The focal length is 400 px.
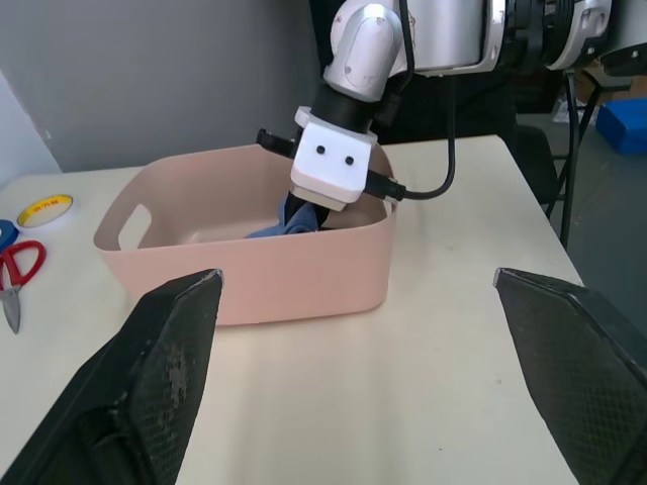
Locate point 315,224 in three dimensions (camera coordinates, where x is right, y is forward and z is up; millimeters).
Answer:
(-7, 336, 14)

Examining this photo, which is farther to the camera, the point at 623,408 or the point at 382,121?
the point at 382,121

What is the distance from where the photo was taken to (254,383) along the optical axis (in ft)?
0.976

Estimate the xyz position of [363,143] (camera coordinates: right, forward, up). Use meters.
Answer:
(0.025, 0.251, 0.062)

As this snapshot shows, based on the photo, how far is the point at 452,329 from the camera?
307 mm

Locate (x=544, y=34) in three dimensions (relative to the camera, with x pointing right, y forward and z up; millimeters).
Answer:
(138, 246, 130)

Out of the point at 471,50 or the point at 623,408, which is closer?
the point at 623,408

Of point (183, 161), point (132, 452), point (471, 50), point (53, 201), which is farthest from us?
point (53, 201)

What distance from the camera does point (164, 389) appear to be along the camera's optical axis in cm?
6.4

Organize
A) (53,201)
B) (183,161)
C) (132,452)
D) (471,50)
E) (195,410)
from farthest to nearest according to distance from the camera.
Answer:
(53,201)
(183,161)
(471,50)
(195,410)
(132,452)

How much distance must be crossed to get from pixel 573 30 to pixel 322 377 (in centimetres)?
27.8

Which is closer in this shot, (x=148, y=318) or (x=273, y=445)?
(x=148, y=318)

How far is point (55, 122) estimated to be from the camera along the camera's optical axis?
2.239ft

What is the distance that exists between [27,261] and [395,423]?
0.467 meters

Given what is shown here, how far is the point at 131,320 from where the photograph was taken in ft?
0.224

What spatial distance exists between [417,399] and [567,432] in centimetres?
20.9

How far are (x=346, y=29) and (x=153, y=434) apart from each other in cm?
23.8

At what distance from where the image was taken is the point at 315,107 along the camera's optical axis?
10.17 inches

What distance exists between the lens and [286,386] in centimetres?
29.2

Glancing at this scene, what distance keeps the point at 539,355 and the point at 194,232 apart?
16.54 inches

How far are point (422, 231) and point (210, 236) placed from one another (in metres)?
0.232

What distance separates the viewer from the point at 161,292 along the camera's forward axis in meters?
0.077

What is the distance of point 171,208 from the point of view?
17.08 inches
